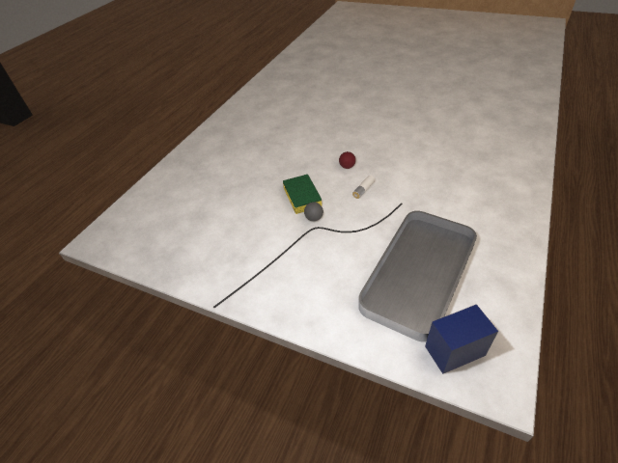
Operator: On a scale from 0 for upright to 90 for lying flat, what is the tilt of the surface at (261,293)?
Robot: 90°
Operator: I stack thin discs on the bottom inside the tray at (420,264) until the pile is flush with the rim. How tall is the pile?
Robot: 23 mm
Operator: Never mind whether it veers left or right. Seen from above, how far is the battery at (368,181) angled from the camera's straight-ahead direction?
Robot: 40°
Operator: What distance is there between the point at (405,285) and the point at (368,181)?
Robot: 296 mm
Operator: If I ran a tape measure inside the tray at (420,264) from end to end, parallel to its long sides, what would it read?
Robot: 272 mm
